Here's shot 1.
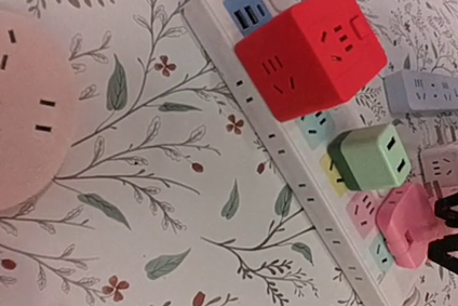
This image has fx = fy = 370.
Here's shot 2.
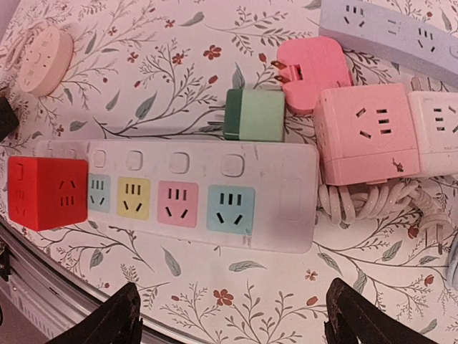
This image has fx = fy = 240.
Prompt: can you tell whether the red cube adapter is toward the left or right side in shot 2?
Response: left

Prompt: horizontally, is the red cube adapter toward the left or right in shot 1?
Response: right

